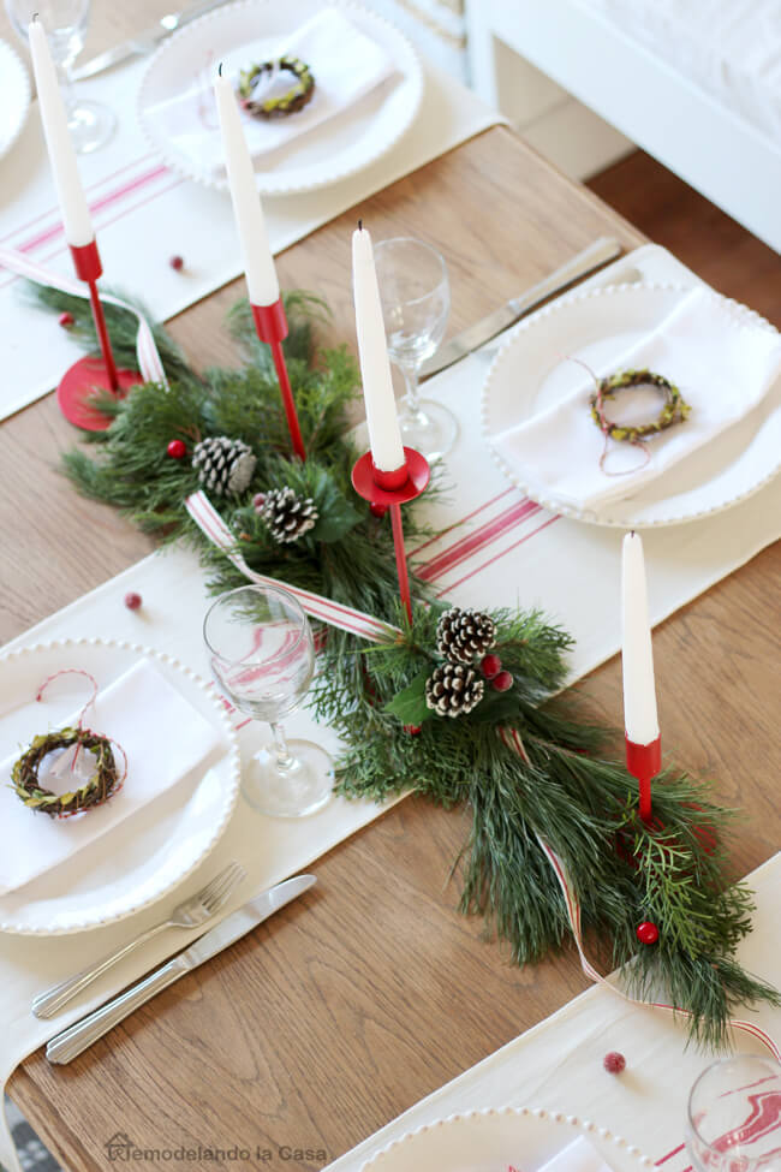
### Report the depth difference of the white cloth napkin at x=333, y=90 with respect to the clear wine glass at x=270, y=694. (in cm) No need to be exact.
53 centimeters

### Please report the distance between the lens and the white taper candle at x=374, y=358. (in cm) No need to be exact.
125 centimeters

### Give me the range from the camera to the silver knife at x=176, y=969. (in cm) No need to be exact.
140 centimeters

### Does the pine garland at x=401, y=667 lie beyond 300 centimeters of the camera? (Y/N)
N

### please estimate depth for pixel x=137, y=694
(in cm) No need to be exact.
152 centimeters

